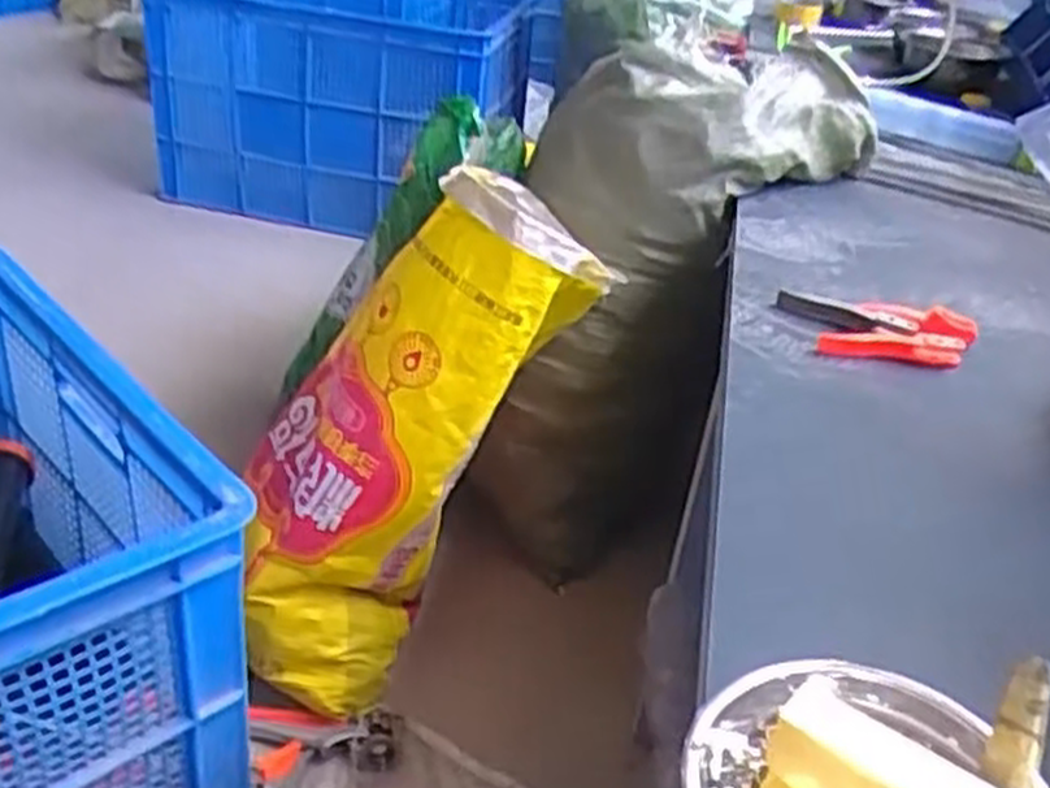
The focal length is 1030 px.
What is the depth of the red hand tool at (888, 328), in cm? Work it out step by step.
Edge pixels: (775, 306), (978, 328)
Real size across the line of sight ≈ 18.7 cm
Size in the image = √((978 - 775)² + (328 - 306)²) = 204 px
Distance from the camera = focal length · real size / size in the image = 1030 · 18.7 / 204 = 94.4 cm
